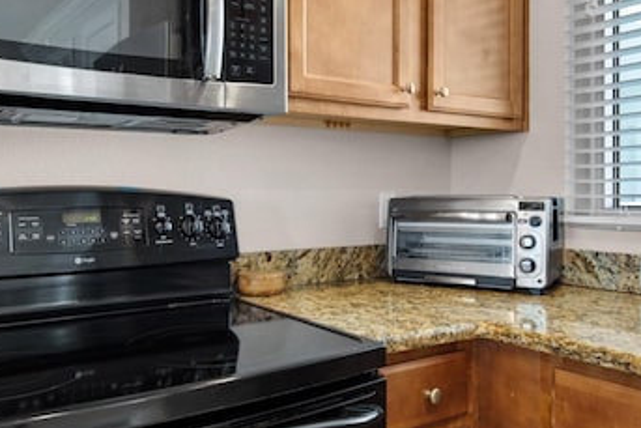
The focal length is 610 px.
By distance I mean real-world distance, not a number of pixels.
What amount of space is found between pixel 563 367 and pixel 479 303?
361mm

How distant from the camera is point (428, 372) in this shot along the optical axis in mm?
1347

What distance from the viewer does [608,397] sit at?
1204 mm

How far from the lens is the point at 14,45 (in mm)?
1089

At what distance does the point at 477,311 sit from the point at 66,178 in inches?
42.3

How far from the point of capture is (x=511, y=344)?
137cm

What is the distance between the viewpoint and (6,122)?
1406 mm

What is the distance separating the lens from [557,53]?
6.66 ft

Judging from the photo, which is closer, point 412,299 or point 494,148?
point 412,299

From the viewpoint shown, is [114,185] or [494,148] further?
[494,148]

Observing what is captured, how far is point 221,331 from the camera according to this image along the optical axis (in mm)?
1272

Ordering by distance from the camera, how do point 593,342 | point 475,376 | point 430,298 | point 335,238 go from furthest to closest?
point 335,238
point 430,298
point 475,376
point 593,342

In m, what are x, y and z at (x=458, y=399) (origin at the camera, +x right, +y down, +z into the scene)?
(0.31, 0.42, 1.41)

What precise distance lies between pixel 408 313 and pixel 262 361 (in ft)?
1.77

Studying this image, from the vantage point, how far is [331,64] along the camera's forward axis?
5.23 ft

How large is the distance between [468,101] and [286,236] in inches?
27.4

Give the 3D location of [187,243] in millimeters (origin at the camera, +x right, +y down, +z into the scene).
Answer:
(-333, 75, 1510)

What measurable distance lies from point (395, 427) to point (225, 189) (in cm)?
83

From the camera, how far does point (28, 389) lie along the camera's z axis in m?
0.90

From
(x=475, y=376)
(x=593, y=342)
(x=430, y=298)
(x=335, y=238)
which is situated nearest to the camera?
(x=593, y=342)

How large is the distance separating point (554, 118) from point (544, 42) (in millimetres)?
258

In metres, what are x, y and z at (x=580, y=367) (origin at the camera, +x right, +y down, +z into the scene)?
(0.52, 0.31, 1.26)

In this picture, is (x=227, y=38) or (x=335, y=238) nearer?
(x=227, y=38)
